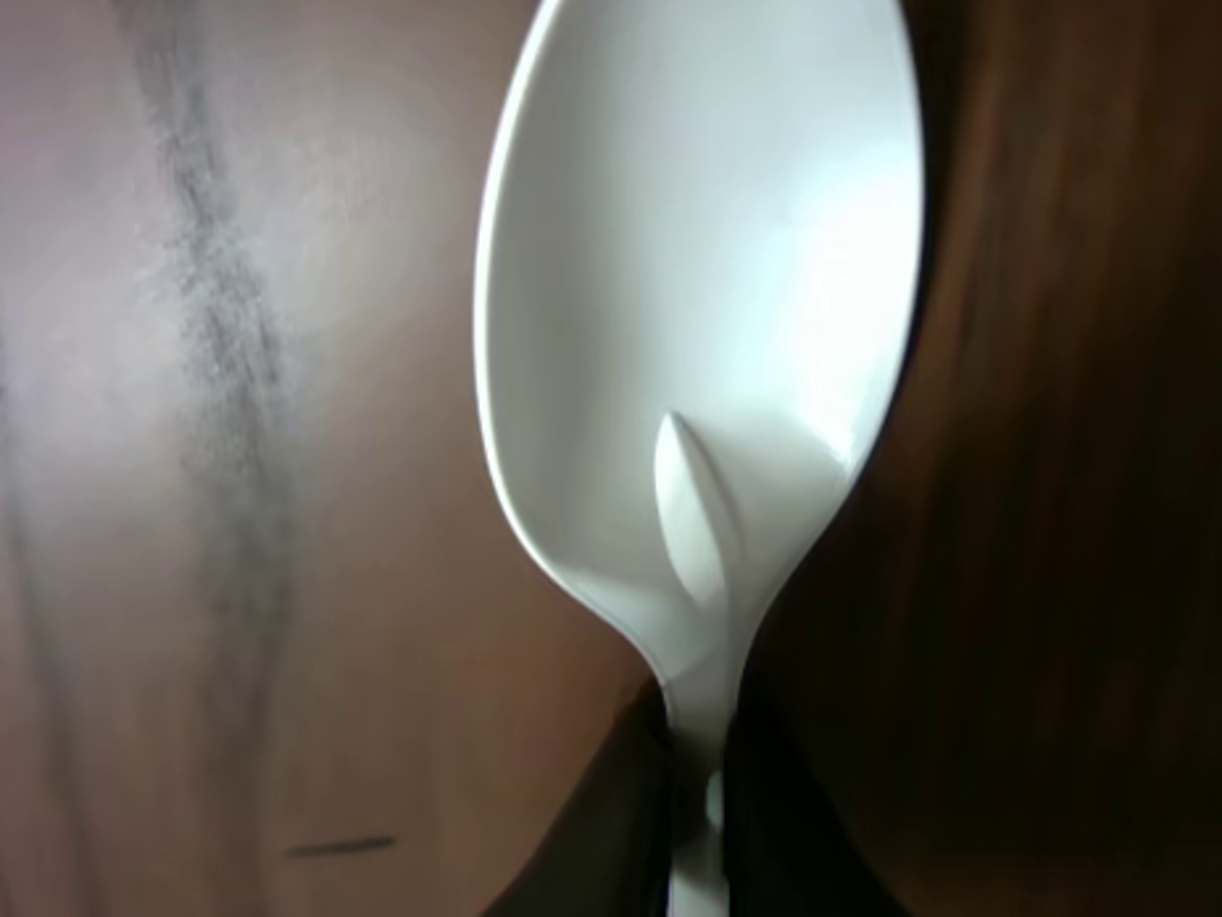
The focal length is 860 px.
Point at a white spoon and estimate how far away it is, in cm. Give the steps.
Position in the image: (701, 230)
Endpoints: (477, 361), (895, 374)
Apparent size = sqrt((895 - 477)**2 + (374 - 361)**2) = 418 px
Physical size ~ 3.9 cm
Distance from the camera = focal length * physical size / apparent size = 860 * 3.9 / 418 = 8.0 cm
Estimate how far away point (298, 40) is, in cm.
7.2
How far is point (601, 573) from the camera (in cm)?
8.7
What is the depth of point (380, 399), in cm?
8.2
